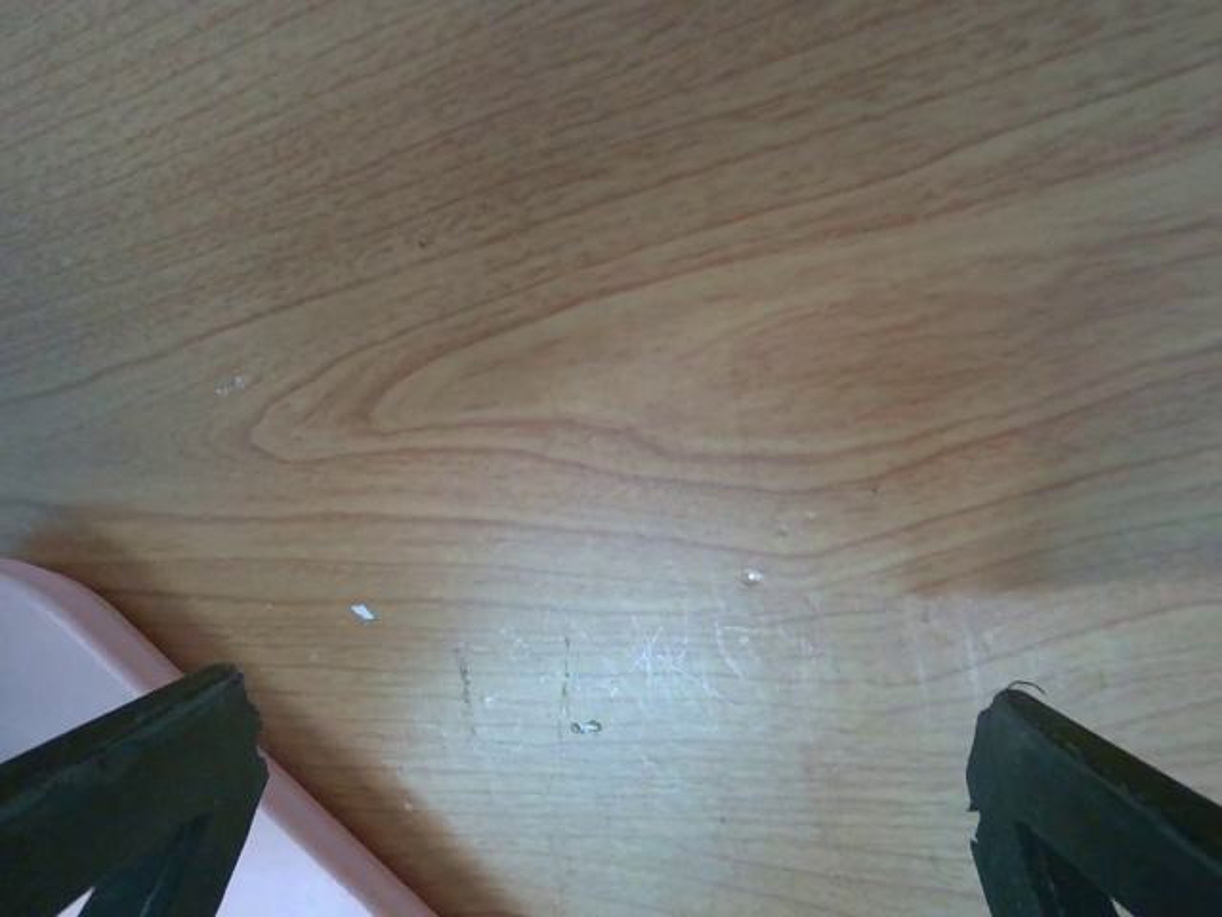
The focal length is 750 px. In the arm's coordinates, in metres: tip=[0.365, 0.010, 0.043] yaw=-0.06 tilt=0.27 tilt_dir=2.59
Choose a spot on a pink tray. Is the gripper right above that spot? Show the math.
Pink tray: pixel (73, 660)
Where the gripper would land: (668, 599)
Gap right in the image ≈ -0.114 m
Gap up in the image ≈ -0.022 m
Image right, in the arm's axes = (cos(yaw), sin(yaw)) = (cos(-0.06), sin(-0.06)) = (0.998, -0.060)
Image up, in the arm's axes = (-sin(yaw), cos(yaw)) = (0.060, 0.998)
Move = gap right × image right + gap up × image up = -0.114 × (0.998, -0.060) + (-0.022) × (0.060, 0.998) = (-0.115, -0.015) m
New position = tip + move = (0.365, 0.010) + (-0.115, -0.015) = (0.250, -0.005) m
Distance to move = √((-0.115)² + (-0.015)²) = 0.116 m
Lined up (within 0.02 m)? 0.116 ≥ 0.02, so no
